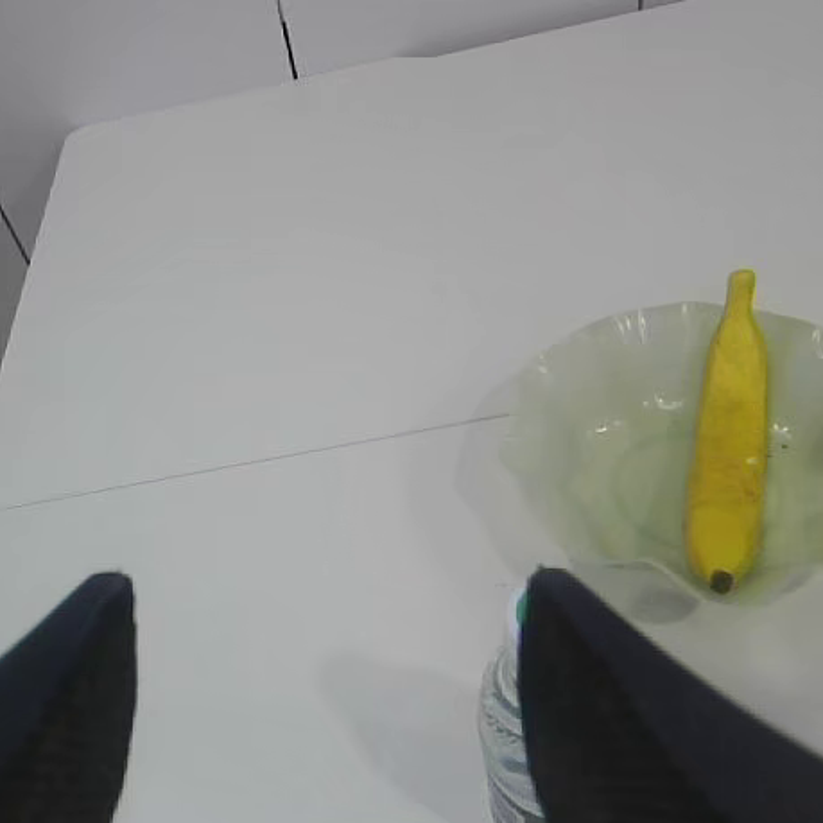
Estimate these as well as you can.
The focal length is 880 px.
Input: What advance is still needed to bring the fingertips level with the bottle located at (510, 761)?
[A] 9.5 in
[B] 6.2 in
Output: B
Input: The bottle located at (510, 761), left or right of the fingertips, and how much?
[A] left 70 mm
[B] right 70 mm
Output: B
